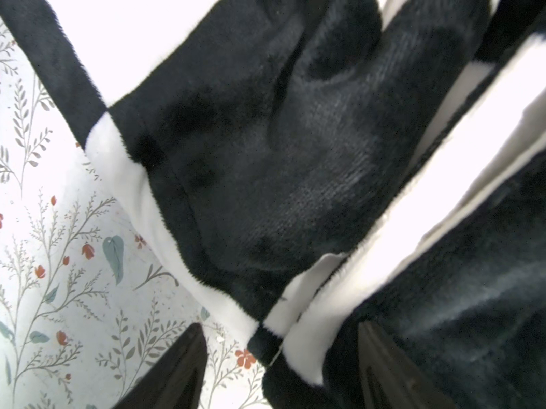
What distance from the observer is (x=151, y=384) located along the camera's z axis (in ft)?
0.212

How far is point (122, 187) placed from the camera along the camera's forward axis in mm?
149

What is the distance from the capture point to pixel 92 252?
17.2cm

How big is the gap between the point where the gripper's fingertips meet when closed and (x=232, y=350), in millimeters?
69

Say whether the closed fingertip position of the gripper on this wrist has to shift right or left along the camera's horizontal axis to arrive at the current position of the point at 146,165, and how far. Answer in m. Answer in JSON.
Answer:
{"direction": "left", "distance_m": 0.079}

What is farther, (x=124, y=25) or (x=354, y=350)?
(x=124, y=25)

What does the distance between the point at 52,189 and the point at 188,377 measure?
0.181 metres

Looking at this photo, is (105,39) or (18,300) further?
(18,300)

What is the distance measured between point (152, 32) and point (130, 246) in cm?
12.7

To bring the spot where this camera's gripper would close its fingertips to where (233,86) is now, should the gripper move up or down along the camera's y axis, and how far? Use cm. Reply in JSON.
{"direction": "up", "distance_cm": 10.3}

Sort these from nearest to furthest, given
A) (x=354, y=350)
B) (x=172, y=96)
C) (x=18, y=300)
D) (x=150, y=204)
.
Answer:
(x=354, y=350) → (x=172, y=96) → (x=150, y=204) → (x=18, y=300)

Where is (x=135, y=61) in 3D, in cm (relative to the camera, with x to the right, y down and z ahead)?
(-8.3, -8.1, 14.1)

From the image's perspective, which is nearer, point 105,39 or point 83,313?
point 105,39

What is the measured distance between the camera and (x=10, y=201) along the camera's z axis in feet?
0.625

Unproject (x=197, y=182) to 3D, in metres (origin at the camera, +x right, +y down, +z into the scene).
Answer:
(-0.042, -0.011, 0.128)

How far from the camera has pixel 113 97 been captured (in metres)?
0.150

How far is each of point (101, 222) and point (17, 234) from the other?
90 mm

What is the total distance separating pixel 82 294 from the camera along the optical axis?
178mm

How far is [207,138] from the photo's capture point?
122 mm

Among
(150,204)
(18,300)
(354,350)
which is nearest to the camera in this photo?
(354,350)

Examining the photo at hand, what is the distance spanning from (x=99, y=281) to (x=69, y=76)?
0.136 metres

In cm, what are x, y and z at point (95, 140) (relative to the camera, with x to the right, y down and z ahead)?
(-11.6, -4.0, 15.3)

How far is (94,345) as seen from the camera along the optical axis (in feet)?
0.587

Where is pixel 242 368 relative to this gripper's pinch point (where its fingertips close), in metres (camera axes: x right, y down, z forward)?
(-0.022, 0.047, 0.051)

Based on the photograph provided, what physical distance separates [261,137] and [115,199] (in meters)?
0.119

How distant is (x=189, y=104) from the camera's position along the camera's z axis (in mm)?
118

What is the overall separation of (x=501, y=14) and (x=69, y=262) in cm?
27.6
